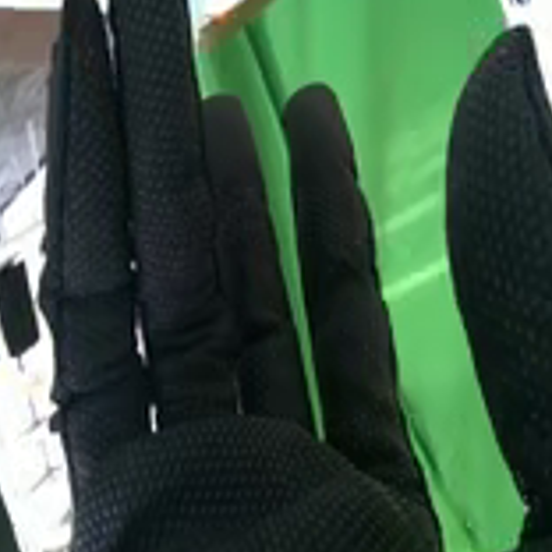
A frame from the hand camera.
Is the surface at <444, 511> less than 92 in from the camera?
Yes
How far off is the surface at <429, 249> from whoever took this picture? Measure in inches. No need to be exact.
46 in
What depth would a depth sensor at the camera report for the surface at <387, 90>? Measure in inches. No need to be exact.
44 in
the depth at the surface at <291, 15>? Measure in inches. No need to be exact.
47 in
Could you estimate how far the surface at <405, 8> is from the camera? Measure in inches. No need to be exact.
42 in
